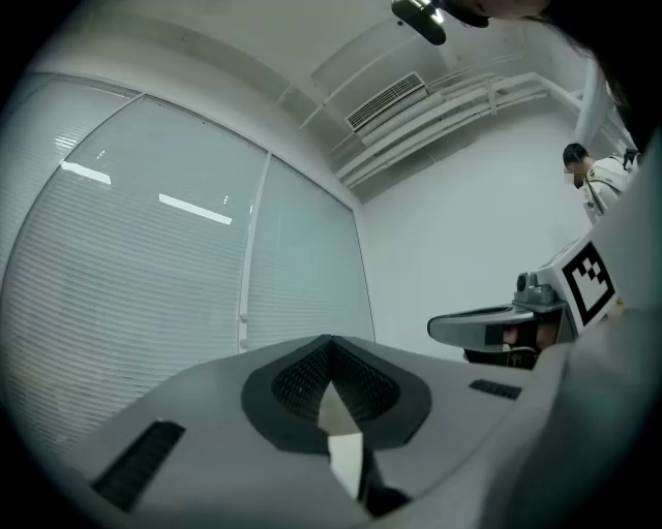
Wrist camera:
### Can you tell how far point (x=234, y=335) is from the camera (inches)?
20.4

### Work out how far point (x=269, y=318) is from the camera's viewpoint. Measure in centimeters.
65.9

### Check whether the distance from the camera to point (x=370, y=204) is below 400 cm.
yes

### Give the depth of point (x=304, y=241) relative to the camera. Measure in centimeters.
99.0

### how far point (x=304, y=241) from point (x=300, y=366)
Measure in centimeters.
95.1

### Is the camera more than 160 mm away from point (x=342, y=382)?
no

